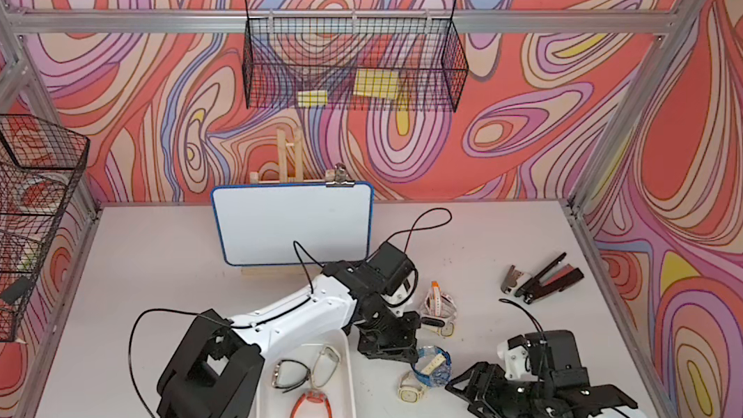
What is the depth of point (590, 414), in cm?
59.5
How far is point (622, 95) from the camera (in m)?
1.04
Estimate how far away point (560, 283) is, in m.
1.05
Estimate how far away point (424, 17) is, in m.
0.89
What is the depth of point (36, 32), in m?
0.94
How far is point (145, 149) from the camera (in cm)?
114.1
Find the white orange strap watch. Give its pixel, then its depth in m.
(436, 303), 0.987 m
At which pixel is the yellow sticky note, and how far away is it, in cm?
(375, 83), 91.1 cm
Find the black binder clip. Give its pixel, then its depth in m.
(339, 181), 0.921 m
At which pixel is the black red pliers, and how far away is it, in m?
(557, 274), 1.075 m
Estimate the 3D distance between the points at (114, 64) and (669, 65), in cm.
105.2
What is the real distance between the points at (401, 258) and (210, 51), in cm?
56.0
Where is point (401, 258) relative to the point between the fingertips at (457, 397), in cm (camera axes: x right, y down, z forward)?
-11.4, -23.6, -11.4
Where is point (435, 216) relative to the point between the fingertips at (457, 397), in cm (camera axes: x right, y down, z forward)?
-4.2, -30.4, -2.1
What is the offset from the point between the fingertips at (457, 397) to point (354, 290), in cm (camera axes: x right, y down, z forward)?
-18.9, -19.5, -18.9
